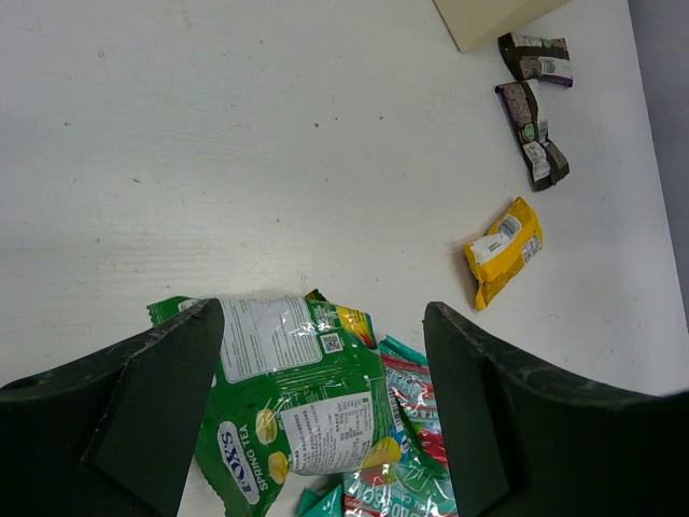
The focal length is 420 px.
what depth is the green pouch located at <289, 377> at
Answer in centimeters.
23.7 cm
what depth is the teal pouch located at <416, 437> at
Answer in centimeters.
29.9 cm
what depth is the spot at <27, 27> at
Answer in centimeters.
23.9 cm
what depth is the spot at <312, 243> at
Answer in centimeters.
31.6 cm
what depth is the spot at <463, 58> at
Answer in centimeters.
44.3 cm
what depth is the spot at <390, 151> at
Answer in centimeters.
37.0 cm
